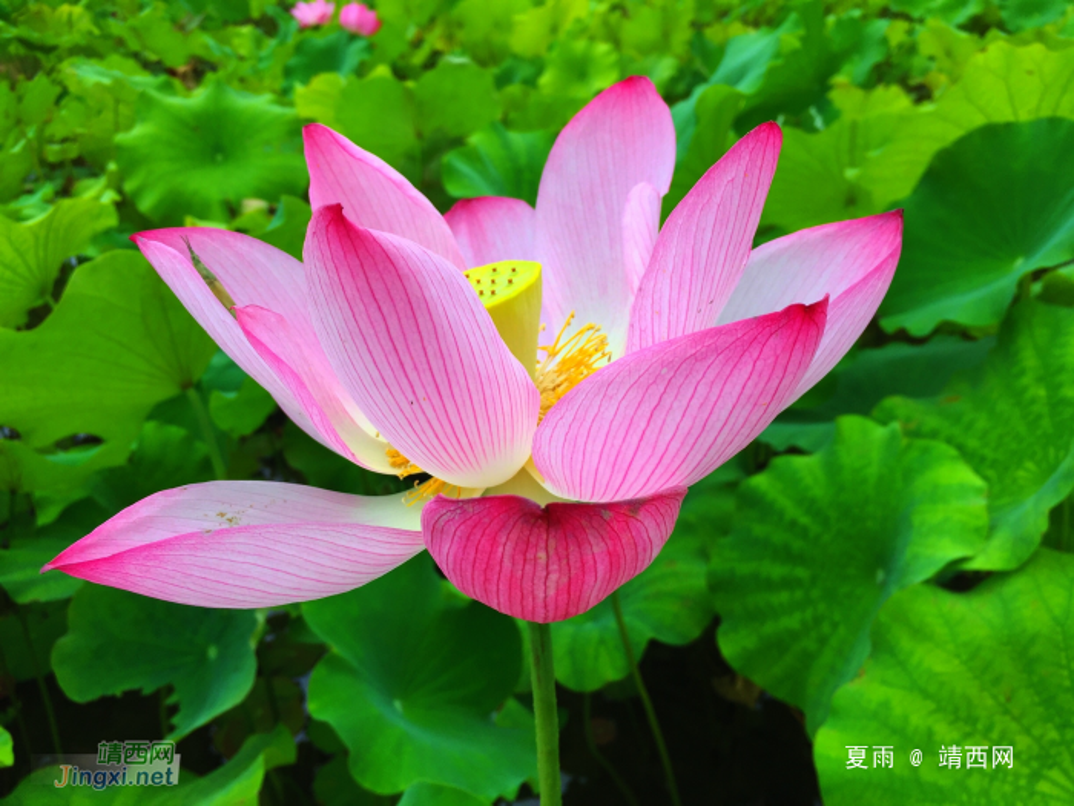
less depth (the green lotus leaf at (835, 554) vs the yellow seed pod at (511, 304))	yellow seed pod
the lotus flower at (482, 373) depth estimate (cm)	25.7
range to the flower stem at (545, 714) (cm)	28.8
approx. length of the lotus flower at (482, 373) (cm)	22.4
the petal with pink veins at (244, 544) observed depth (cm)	24.7
